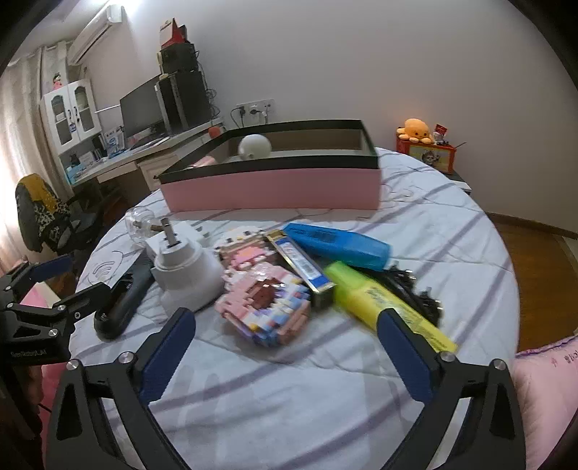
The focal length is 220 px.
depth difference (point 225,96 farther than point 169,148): 244 mm
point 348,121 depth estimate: 361 mm
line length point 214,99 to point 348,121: 1255 mm
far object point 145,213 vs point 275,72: point 275,72
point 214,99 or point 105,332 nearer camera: point 105,332
